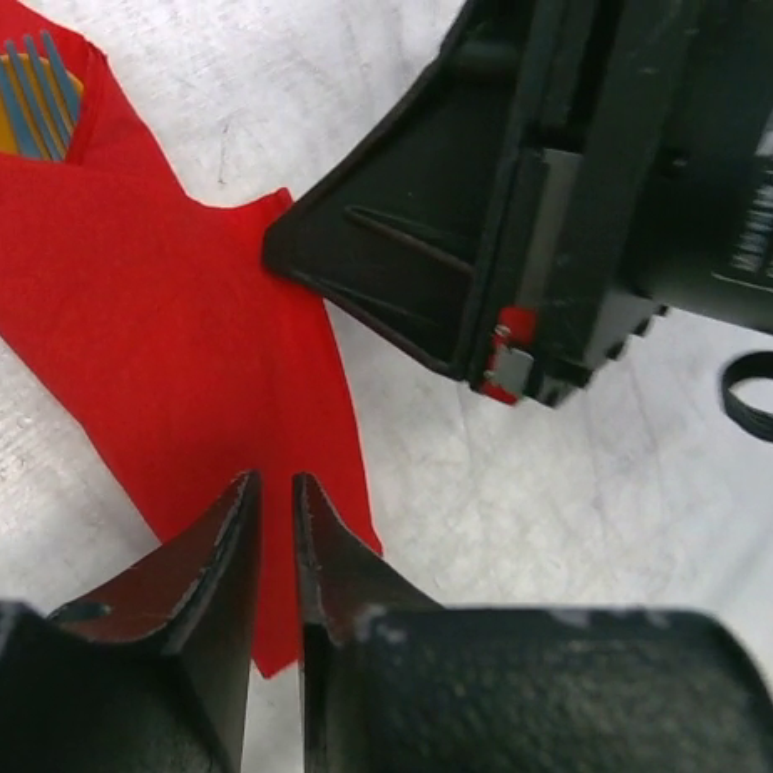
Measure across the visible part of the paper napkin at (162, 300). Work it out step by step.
Real size ≈ 9.4 cm
Edges: (48, 389), (288, 203)
Size in the image = sqrt((288 - 48)^2 + (389 - 203)^2) = 304 px
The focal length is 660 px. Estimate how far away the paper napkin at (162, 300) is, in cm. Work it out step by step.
Distance from the camera = focal length * real size / size in the image = 660 * 9.4 / 304 = 20.4 cm
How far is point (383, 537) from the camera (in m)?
0.21
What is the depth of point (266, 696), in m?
0.19
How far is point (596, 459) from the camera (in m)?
0.25
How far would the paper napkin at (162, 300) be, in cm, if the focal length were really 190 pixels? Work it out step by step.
Distance from the camera = focal length * real size / size in the image = 190 * 9.4 / 304 = 5.9 cm
